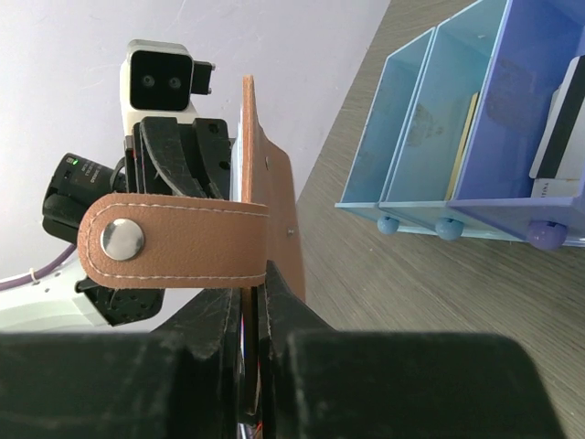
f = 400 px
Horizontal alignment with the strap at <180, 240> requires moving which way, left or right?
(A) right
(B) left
B
